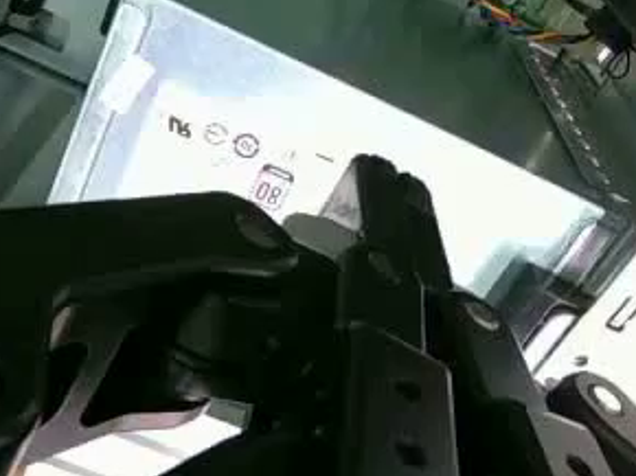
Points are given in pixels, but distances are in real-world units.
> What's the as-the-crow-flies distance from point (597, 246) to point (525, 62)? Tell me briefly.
Roughly 114 mm.
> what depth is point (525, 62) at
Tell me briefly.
Roughly 320 mm from the viewpoint.
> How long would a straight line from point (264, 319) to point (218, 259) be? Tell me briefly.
Around 10 mm, point to point.
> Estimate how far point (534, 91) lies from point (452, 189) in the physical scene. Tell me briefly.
Straight line: 90 mm.
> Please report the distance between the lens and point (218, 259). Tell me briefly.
Close to 105 mm.
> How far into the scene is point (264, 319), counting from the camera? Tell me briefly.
Close to 109 mm.
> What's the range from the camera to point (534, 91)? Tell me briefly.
295 mm, roughly.
